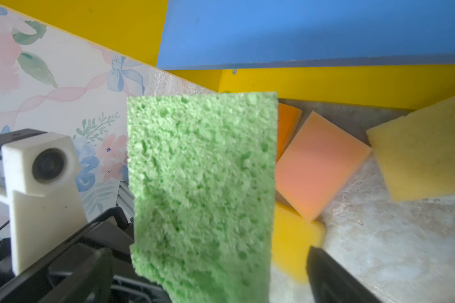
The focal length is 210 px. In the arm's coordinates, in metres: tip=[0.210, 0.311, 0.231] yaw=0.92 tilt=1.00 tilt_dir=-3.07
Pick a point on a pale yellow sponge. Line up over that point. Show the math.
Pale yellow sponge: pixel (449, 149)
Going straight down, the gripper lands at: (207, 259)
Gap right in the image ≈ 0.092 m
Gap up in the image ≈ 0.057 m
Image right, in the arm's axes = (cos(yaw), sin(yaw)) = (cos(0.92), sin(0.92)) = (0.606, 0.796)
Image up, in the arm's axes = (-sin(yaw), cos(yaw)) = (-0.796, 0.606)
Move = gap right × image right + gap up × image up = 0.092 × (0.606, 0.796) + 0.057 × (-0.796, 0.606) = (0.010, 0.108) m
Target = tip + move = (0.210, 0.311) + (0.010, 0.108) = (0.220, 0.419) m
Distance to move = √(0.010² + 0.108²) = 0.108 m
Lined up before moving (within 0.02 m)? 0.108 ≥ 0.02, so no
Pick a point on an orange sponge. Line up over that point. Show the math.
Orange sponge: pixel (323, 157)
Going straight down, the gripper lands at: (207, 259)
Gap right in the image ≈ -0.002 m
Gap up in the image ≈ 0.062 m
Image right, in the arm's axes = (cos(yaw), sin(yaw)) = (cos(0.92), sin(0.92)) = (0.606, 0.796)
Image up, in the arm's axes = (-sin(yaw), cos(yaw)) = (-0.796, 0.606)
Move = gap right × image right + gap up × image up = -0.002 × (0.606, 0.796) + 0.062 × (-0.796, 0.606) = (-0.051, 0.036) m
Target = tip + move = (0.210, 0.311) + (-0.051, 0.036) = (0.159, 0.347) m
Distance to move = √((-0.051)² + 0.036²) = 0.062 m
Lined up before moving (within 0.02 m)? 0.062 ≥ 0.02, so no
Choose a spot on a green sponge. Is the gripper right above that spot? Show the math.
Green sponge: pixel (203, 141)
Going straight down, the gripper lands at: (207, 259)
Gap right in the image ≈ 0.015 m
Gap up in the image ≈ 0.047 m
Image right, in the arm's axes = (cos(yaw), sin(yaw)) = (cos(0.92), sin(0.92)) = (0.606, 0.796)
Image up, in the arm's axes = (-sin(yaw), cos(yaw)) = (-0.796, 0.606)
Move = gap right × image right + gap up × image up = 0.015 × (0.606, 0.796) + 0.047 × (-0.796, 0.606) = (-0.028, 0.040) m
Target = tip + move = (0.210, 0.311) + (-0.028, 0.040) = (0.182, 0.351) m
Distance to move = √((-0.028)² + 0.040²) = 0.049 m
Lined up (within 0.02 m)? 0.049 ≥ 0.02, so no
